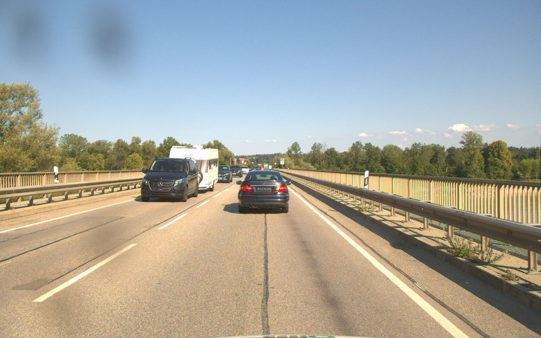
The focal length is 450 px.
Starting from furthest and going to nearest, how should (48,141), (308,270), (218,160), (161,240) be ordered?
1. (218,160)
2. (48,141)
3. (161,240)
4. (308,270)

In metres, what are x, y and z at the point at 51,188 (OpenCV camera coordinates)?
(-7.69, 0.73, 15.69)

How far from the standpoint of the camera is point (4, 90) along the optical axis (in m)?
21.8

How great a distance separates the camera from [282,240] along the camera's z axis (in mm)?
9143

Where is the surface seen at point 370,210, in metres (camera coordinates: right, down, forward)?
(2.85, 1.26, 13.50)

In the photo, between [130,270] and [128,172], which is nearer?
[130,270]

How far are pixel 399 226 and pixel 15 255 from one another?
24.7ft

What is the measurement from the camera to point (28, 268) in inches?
264

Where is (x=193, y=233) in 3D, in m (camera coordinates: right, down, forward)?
(-1.79, 1.42, 10.07)

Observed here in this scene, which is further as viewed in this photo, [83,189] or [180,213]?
[83,189]

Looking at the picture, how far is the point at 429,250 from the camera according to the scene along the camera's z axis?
26.4ft

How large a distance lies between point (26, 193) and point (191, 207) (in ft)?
17.2

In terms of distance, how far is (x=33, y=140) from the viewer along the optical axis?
21.1 meters

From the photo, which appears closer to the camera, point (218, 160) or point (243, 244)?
point (243, 244)

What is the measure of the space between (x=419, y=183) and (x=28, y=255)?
10620 mm

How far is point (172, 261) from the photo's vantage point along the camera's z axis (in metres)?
7.18

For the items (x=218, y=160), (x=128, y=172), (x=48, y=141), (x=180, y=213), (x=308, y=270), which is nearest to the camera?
(x=308, y=270)

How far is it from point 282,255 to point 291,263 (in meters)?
0.52

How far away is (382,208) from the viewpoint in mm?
13878

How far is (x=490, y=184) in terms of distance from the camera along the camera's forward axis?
948 cm

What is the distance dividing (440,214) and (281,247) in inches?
117

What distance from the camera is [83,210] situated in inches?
599

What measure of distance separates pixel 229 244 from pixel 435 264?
377 cm
